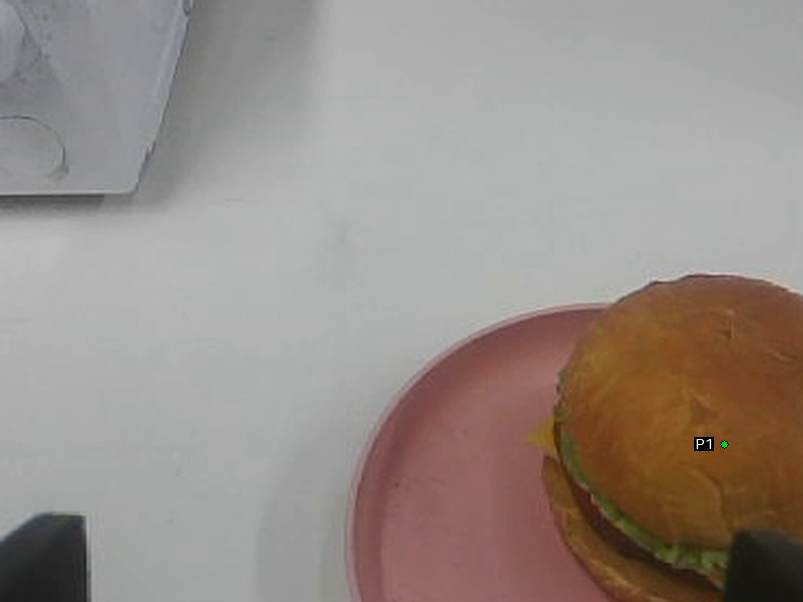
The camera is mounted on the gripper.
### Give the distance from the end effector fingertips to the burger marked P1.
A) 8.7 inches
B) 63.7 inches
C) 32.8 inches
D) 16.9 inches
A

